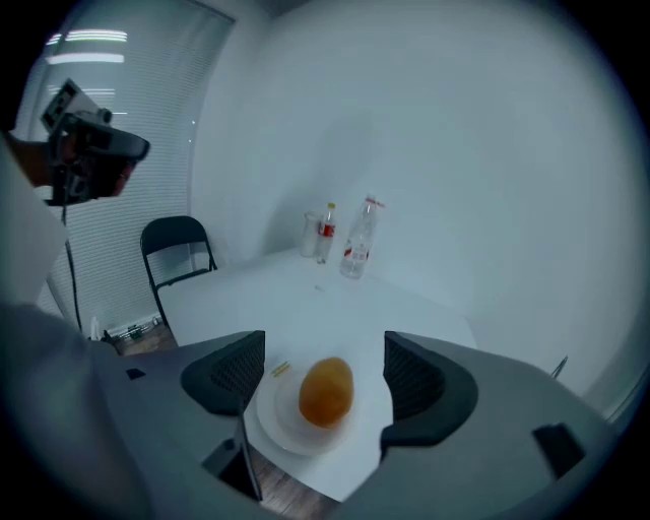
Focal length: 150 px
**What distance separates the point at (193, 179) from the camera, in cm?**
79.9 cm

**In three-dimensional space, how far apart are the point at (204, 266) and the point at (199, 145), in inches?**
34.7 in

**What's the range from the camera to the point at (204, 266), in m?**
0.996 m

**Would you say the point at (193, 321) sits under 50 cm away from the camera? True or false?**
true

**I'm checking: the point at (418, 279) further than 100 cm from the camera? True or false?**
false

